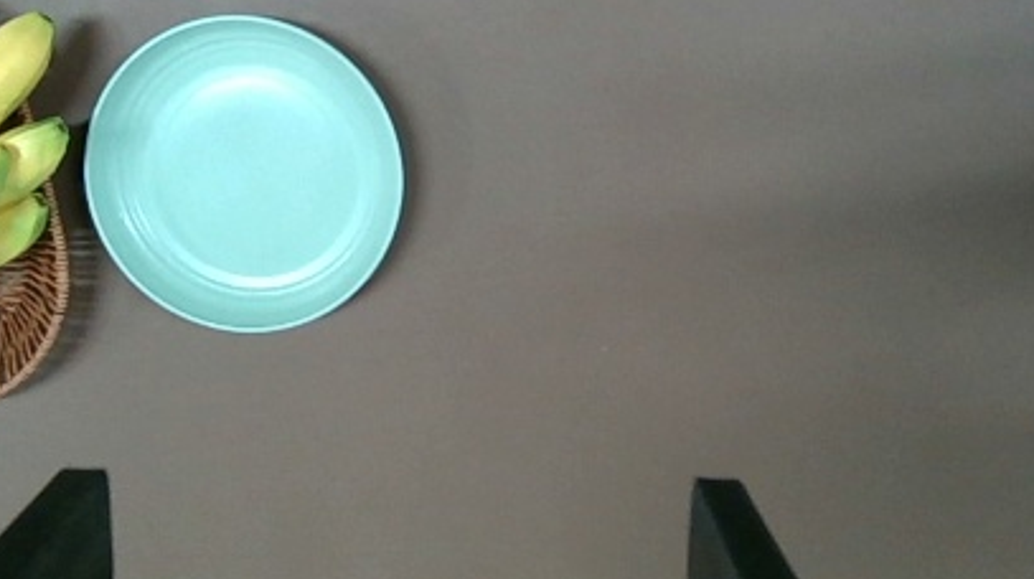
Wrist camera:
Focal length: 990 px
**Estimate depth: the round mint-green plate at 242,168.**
approx. 62.4 centimetres

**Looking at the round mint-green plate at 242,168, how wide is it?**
approx. 19.7 centimetres

